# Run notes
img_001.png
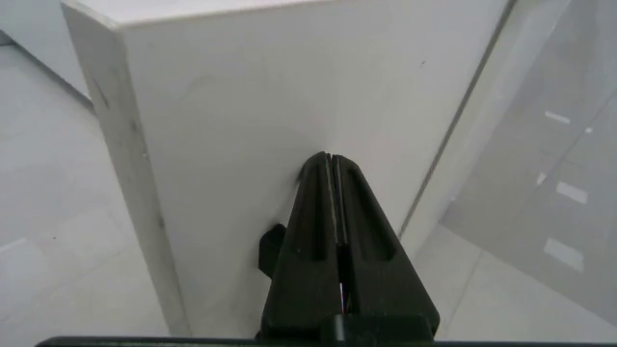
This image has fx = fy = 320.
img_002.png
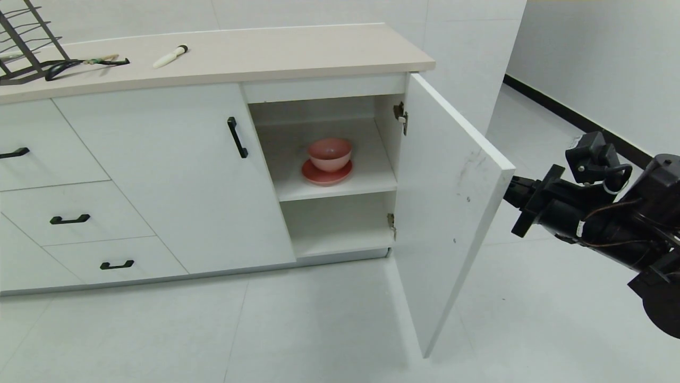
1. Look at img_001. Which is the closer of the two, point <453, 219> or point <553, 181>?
point <553, 181>
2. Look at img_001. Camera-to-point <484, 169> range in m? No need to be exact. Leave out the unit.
0.82
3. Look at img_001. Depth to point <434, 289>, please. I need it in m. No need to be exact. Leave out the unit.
0.87
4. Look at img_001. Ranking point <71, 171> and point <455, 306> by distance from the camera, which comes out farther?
point <71, 171>
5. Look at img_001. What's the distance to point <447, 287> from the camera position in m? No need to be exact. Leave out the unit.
0.88
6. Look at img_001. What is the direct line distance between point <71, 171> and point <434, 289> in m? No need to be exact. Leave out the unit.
1.28
